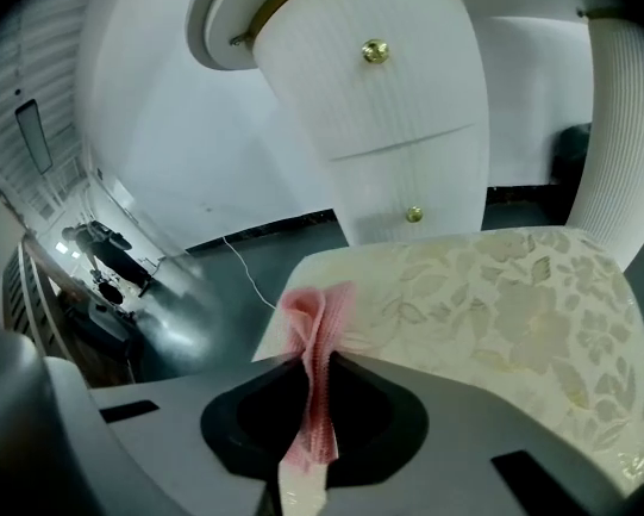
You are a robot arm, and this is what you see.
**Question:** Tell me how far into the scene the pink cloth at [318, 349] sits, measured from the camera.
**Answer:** 91 mm from the camera.

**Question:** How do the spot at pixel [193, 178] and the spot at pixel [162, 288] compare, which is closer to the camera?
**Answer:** The spot at pixel [193, 178], it seems.

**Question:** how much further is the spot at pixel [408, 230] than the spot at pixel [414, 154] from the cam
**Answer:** That's about 86 mm.

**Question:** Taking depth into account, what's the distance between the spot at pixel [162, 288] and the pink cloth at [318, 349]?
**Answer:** Approximately 2798 mm.

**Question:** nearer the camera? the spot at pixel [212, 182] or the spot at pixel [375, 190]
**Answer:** Closer: the spot at pixel [375, 190]

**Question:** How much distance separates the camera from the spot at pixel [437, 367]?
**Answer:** 81 mm.

